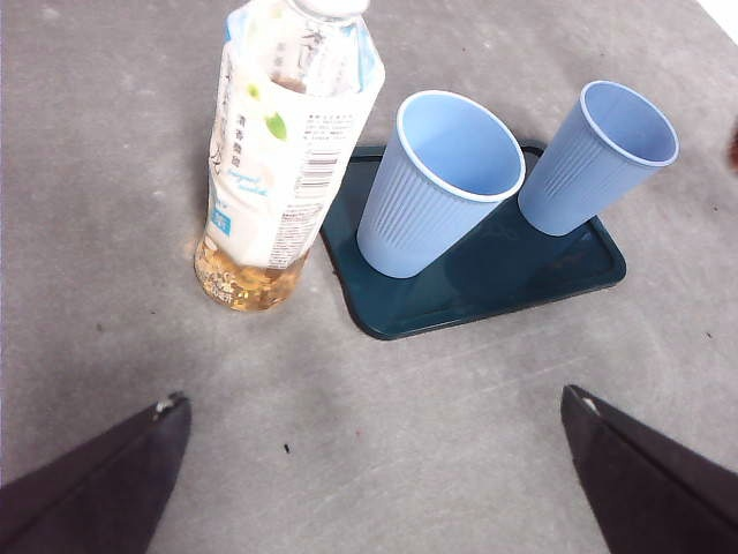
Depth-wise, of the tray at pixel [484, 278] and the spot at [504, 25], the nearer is the tray at pixel [484, 278].
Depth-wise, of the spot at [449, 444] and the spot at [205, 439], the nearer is the spot at [205, 439].
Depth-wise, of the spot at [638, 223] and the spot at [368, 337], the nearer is the spot at [368, 337].
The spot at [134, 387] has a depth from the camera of 29.2 centimeters.
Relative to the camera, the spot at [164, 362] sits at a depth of 30.4 centimeters.
